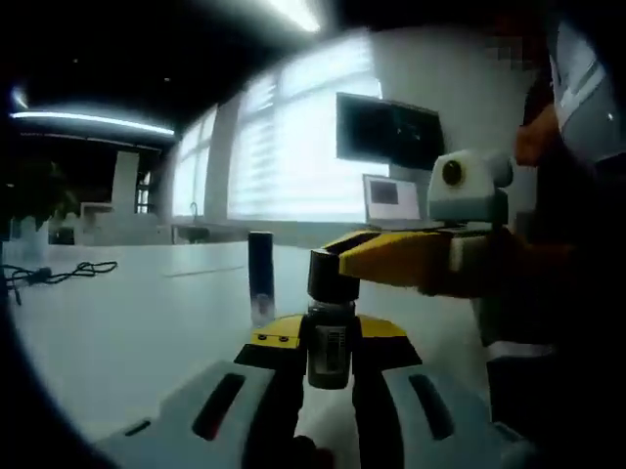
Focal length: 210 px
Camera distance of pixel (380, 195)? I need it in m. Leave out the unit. 1.016
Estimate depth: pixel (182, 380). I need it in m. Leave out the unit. 0.126
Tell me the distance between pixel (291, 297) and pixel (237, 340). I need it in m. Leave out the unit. 0.168
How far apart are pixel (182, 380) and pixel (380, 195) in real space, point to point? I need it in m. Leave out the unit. 1.040
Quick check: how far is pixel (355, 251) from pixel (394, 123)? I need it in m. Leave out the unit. 1.071
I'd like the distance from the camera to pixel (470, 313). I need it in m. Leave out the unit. 0.247
